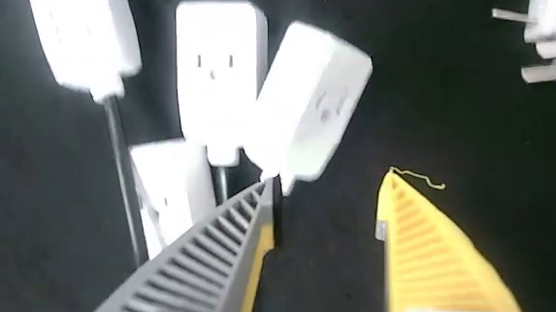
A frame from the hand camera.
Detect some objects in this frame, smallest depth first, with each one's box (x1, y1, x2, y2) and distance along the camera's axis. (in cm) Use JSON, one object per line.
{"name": "white power plug", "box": [177, 1, 267, 167], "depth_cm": 15.4}
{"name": "white power outlet", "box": [130, 140, 216, 259], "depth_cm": 15.6}

